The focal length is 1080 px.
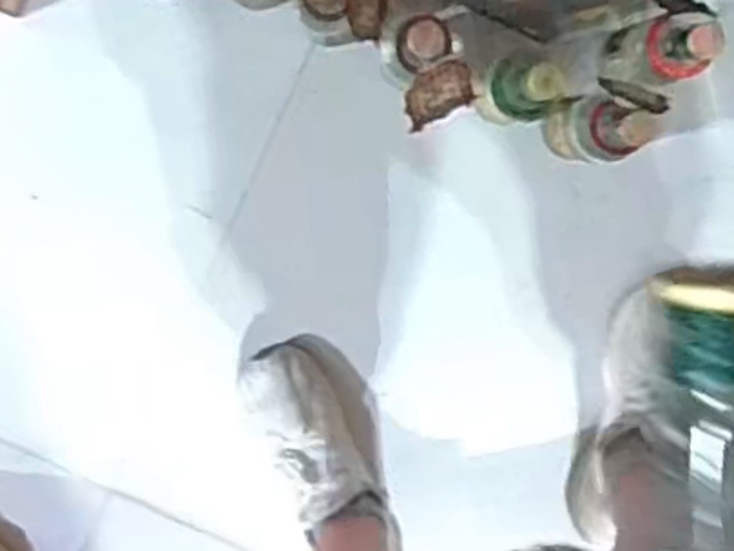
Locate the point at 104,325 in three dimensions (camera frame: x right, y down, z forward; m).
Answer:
(-0.291, 0.055, 1.181)

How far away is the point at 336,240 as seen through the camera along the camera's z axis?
3.813 feet

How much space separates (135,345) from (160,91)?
278 mm

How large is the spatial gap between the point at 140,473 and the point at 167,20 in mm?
494

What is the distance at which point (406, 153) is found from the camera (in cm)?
115.0

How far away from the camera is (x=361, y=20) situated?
96.4cm

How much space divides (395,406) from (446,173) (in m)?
0.260

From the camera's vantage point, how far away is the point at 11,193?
1.153 meters

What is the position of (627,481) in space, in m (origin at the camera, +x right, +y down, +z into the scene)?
(0.260, 0.206, 1.089)

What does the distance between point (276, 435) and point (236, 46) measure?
0.412m

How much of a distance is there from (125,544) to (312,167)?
471 millimetres

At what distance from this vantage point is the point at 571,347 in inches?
47.01

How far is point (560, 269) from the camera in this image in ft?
3.884

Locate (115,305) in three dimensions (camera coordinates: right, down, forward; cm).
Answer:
(-27.8, 3.3, 117.6)

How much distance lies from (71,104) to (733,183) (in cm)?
70.7

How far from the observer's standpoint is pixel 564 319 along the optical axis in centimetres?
119.1

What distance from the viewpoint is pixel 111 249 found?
1167 millimetres

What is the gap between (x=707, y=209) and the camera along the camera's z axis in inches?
45.91
